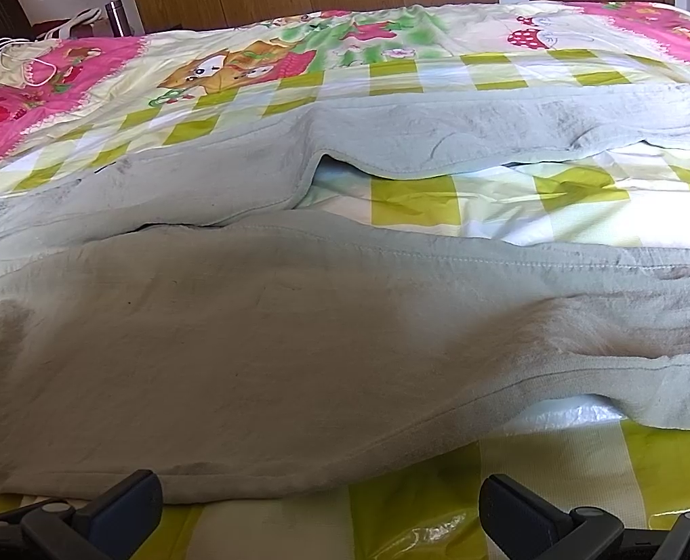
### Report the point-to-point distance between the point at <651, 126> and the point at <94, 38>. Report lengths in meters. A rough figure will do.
~1.42 meters

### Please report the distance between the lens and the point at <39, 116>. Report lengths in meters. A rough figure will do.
That's 0.82 meters.

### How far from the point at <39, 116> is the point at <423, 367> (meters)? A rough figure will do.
Around 0.94 meters.

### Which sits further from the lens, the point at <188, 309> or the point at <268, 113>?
The point at <268, 113>.

